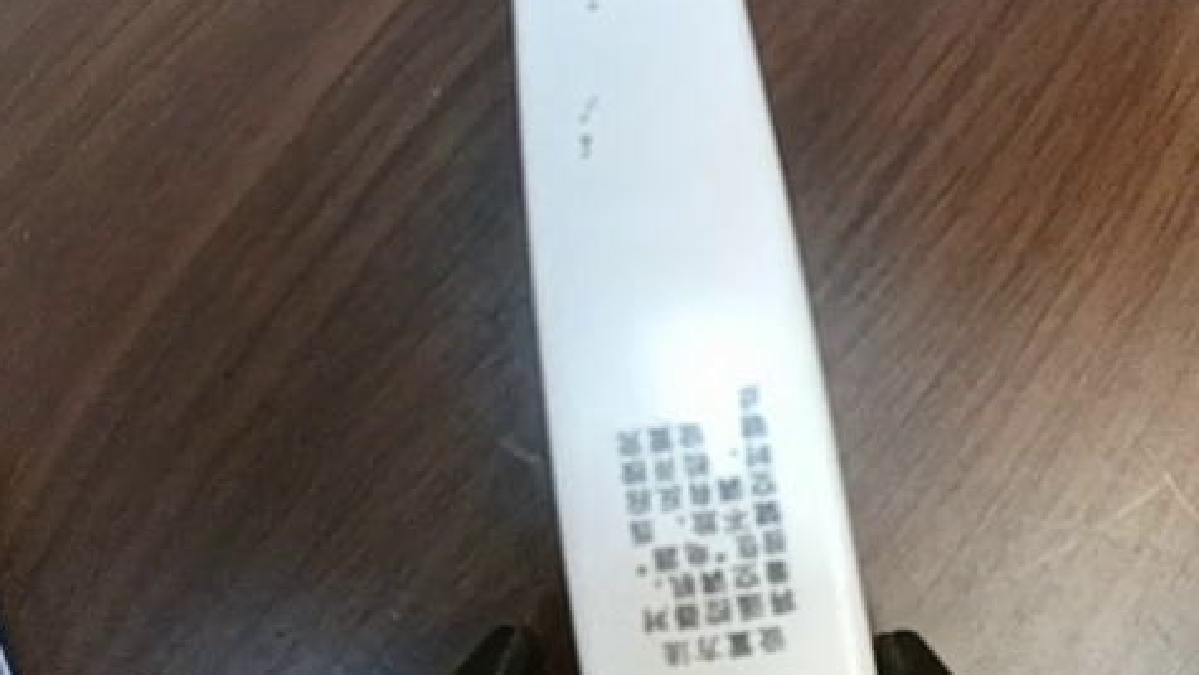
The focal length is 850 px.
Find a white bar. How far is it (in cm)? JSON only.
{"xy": [671, 308], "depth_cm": 8.7}
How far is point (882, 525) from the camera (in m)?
0.103
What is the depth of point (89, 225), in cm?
11.8
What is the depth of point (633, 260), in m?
0.089
